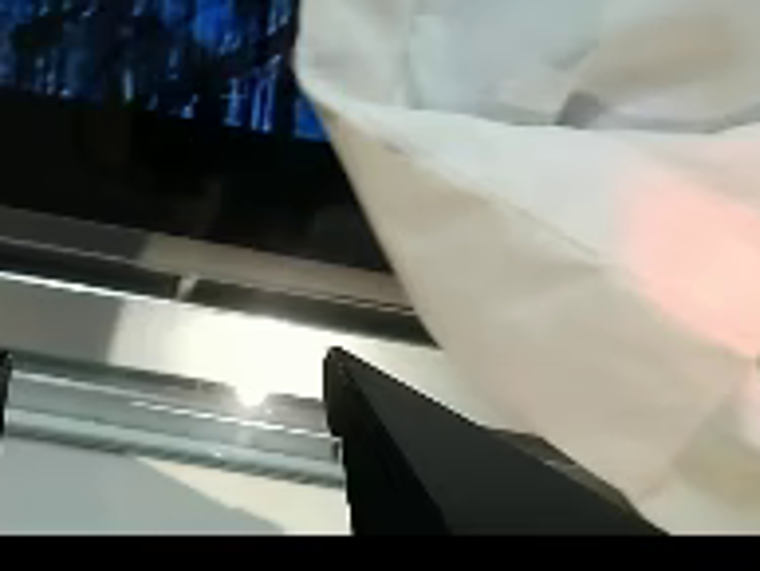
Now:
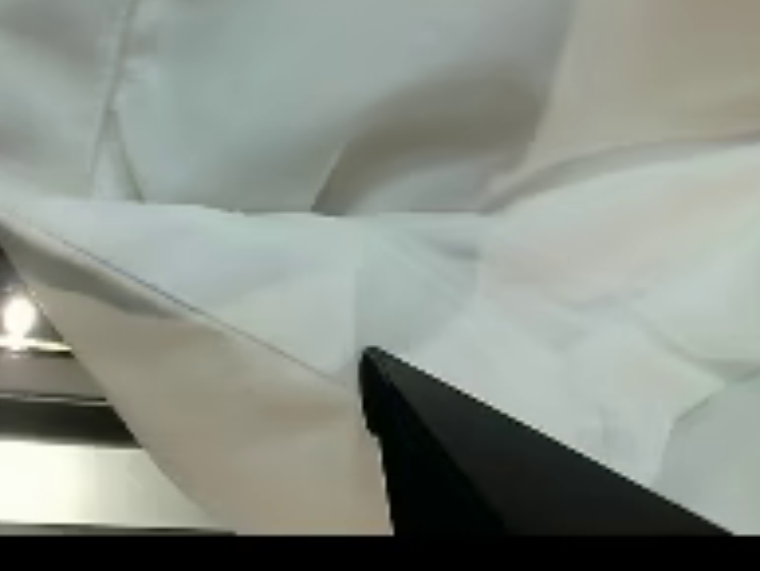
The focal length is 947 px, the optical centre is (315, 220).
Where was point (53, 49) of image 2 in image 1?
[375, 1]
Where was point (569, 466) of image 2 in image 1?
on the gripper
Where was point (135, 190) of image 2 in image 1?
[426, 113]
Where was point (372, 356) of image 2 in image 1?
on the gripper
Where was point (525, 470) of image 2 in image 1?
on the gripper
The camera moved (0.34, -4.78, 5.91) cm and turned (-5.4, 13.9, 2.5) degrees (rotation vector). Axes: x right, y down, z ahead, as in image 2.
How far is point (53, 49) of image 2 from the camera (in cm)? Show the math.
In image 1: (375, 1)
Lens distortion: small
With the camera's turn undone = (375, 1) rotated by (5.4, -13.9, -2.5) degrees = (130, -97)
Parallax in y = -97 - 49 = -146 px
Pixels from centre = -97 - 220 = -317 px
Depth = (focal length * move down - pixels from centre * move ahead) / parallax = (947 * (-4.78) - (-317) * 5.91) / (-146) = (-4526.66 - (-1873.47)) / (-146) = -2653.19 / (-146) = 18.2 cm
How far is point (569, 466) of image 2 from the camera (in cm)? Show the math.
In image 1: it moves with the camera, so can't triangulate
Depth by eye: about 11.7 cm
